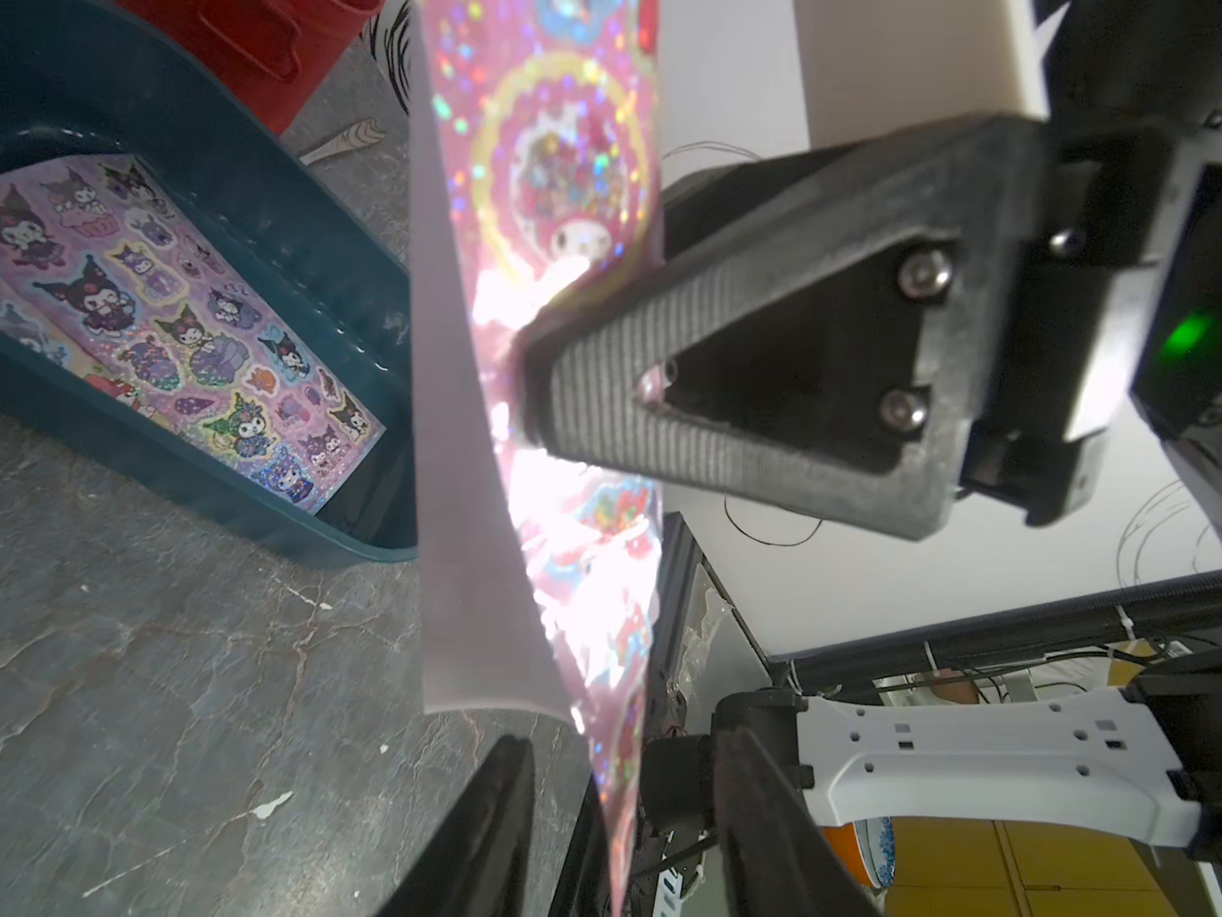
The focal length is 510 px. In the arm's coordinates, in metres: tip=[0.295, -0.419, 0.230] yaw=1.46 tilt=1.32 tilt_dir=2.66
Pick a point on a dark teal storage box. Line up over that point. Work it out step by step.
Dark teal storage box: pixel (24, 81)
Where the gripper would land: (155, 826)
Gap right in the image ≈ -0.167 m
Gap up in the image ≈ 0.227 m
Image right, in the arm's axes = (cos(yaw), sin(yaw)) = (cos(1.46), sin(1.46)) = (0.111, 0.994)
Image up, in the arm's axes = (-sin(yaw), cos(yaw)) = (-0.994, 0.111)
Move = gap right × image right + gap up × image up = -0.167 × (0.111, 0.994) + 0.227 × (-0.994, 0.111) = (-0.244, -0.141) m
Target = tip + move = (0.295, -0.419) + (-0.244, -0.141) = (0.051, -0.560) m
Length of the move = √((-0.244)² + (-0.141)²) = 0.282 m
Lined up before the move (within 0.02 m)? 0.282 ≥ 0.02, so no
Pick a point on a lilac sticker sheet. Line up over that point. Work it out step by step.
Lilac sticker sheet: pixel (70, 227)
Where the gripper would land: (155, 826)
Gap right in the image ≈ -0.132 m
Gap up in the image ≈ 0.197 m
Image right, in the arm's axes = (cos(yaw), sin(yaw)) = (cos(1.46), sin(1.46)) = (0.111, 0.994)
Image up, in the arm's axes = (-sin(yaw), cos(yaw)) = (-0.994, 0.111)
Move = gap right × image right + gap up × image up = -0.132 × (0.111, 0.994) + 0.197 × (-0.994, 0.111) = (-0.210, -0.109) m
Target = tip + move = (0.295, -0.419) + (-0.210, -0.109) = (0.085, -0.528) m
Length of the move = √((-0.210)² + (-0.109)²) = 0.237 m
Lined up before the move (within 0.02 m)? 0.237 ≥ 0.02, so no
